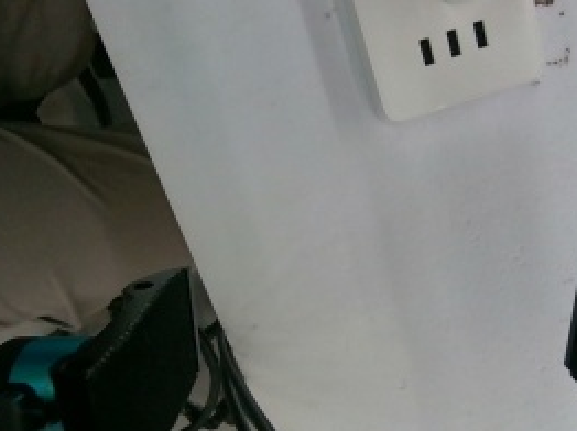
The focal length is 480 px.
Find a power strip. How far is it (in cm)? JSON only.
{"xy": [450, 49], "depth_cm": 23.9}
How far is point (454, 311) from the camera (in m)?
0.310
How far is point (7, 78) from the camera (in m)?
0.452
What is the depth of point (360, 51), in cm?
26.4
